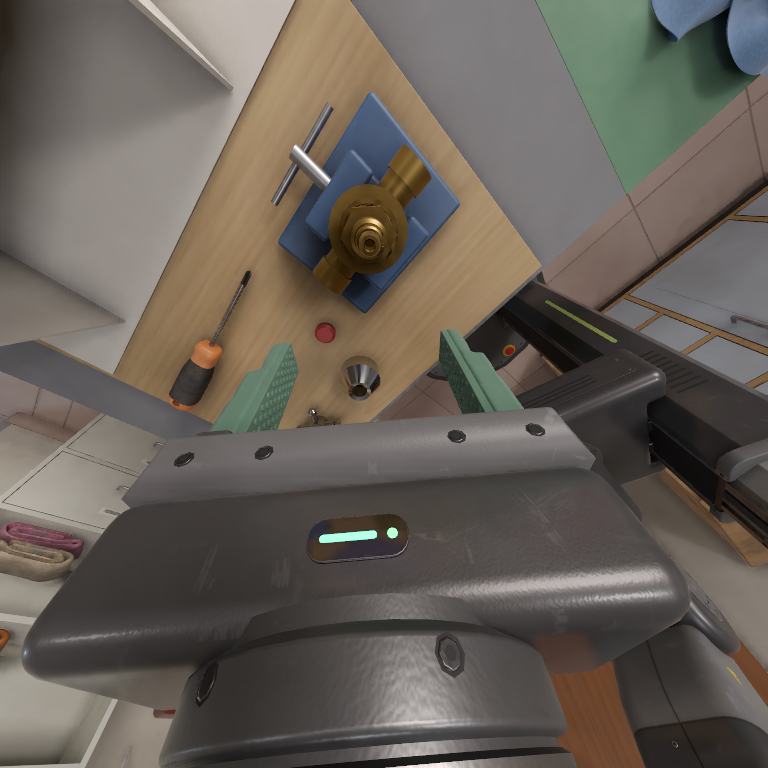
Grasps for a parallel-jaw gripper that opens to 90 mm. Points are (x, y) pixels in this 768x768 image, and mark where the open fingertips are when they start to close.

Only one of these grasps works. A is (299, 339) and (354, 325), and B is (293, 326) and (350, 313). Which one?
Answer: A

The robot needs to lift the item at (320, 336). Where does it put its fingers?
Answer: [[307, 325], [344, 336]]

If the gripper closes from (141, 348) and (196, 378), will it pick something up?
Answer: No

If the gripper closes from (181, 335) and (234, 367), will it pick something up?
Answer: Yes

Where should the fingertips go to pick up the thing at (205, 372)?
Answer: [[192, 331], [234, 352]]

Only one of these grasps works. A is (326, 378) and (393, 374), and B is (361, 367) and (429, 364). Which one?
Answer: A

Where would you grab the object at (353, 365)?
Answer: [[334, 371], [386, 376]]

